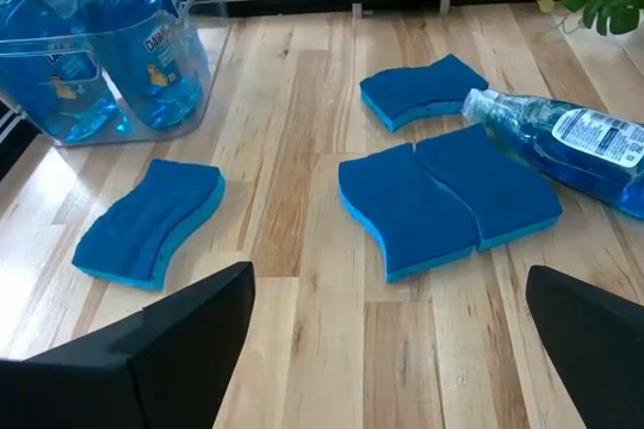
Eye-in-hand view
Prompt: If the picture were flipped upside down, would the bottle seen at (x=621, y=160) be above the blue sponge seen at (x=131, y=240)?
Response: no

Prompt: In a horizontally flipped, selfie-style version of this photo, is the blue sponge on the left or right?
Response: right

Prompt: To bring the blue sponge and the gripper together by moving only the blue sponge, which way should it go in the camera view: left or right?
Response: right

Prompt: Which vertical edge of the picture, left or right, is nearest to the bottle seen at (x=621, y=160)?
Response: right

